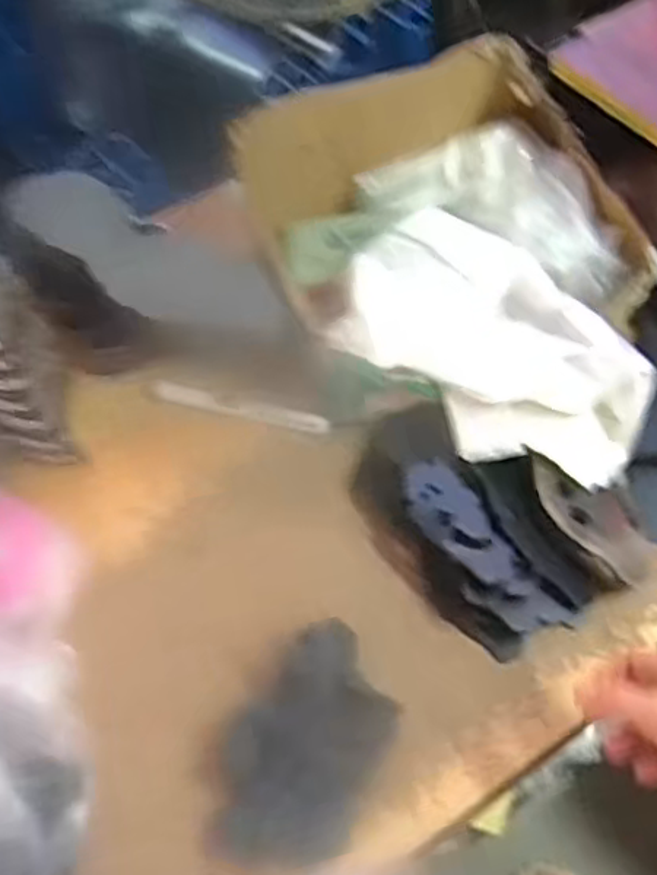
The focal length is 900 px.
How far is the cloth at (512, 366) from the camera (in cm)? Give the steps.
Edge pixels: (361, 249), (623, 477)
Physical size ≈ 28.2 cm
Apparent size = √((623 − 361)² + (477 − 249)²) = 347 px
Depth = focal length × physical size / apparent size = 900 × 28.2 / 347 = 73.1 cm
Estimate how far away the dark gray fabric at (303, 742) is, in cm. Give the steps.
Edge pixels: (350, 627), (244, 864)
Physical size ≈ 16.8 cm
Apparent size = √((350 − 244)² + (864 − 627)²) = 260 px
Depth = focal length × physical size / apparent size = 900 × 16.8 / 260 = 58.2 cm
